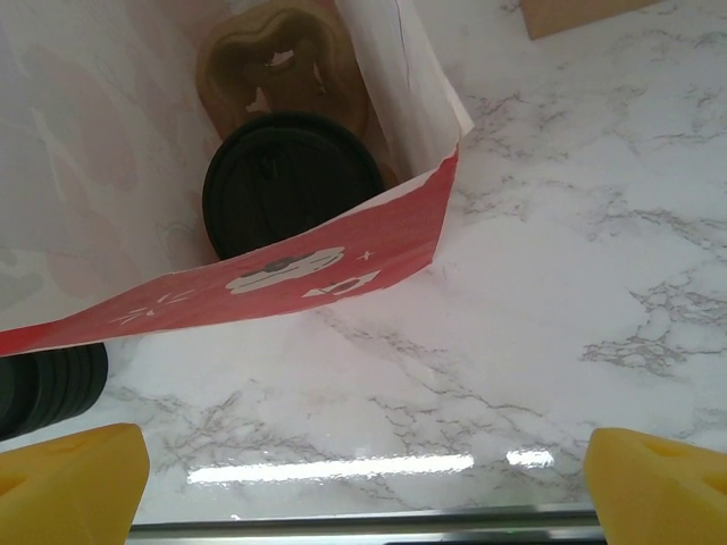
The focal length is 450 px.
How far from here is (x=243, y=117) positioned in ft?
1.051

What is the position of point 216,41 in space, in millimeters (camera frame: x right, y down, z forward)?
(-95, -151, 286)

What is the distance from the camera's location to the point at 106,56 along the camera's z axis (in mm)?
199

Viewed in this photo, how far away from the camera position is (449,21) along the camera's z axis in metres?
0.336

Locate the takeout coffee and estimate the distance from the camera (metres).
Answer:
(290, 182), 0.204 metres

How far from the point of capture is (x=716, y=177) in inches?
11.89

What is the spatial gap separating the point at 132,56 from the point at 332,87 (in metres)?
0.136

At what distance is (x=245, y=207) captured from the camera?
0.208 m

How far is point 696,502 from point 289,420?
12.13 inches

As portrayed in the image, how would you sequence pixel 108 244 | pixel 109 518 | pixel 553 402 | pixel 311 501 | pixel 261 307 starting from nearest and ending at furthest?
pixel 109 518 < pixel 108 244 < pixel 261 307 < pixel 553 402 < pixel 311 501

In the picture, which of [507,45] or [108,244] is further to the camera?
[507,45]

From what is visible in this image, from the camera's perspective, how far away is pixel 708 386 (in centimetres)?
29.7

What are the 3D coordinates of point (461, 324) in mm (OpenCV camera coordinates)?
(72, 35, 325)

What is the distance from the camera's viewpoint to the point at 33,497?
2.55 inches

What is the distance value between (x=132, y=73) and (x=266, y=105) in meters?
0.131

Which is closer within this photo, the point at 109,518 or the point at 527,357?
the point at 109,518

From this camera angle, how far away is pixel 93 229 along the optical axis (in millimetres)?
149

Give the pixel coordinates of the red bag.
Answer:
(284,273)

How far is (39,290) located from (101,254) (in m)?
0.032
